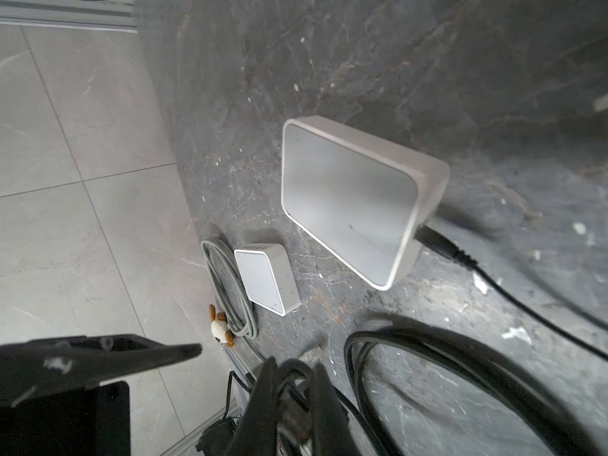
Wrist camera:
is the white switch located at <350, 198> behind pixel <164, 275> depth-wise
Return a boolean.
False
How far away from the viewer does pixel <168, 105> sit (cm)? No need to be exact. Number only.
46
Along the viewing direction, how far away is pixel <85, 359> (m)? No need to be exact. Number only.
0.10
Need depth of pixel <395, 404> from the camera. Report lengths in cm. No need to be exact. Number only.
20
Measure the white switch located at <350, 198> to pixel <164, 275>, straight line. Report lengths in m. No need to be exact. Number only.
0.66
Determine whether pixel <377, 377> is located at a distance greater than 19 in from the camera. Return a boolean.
False
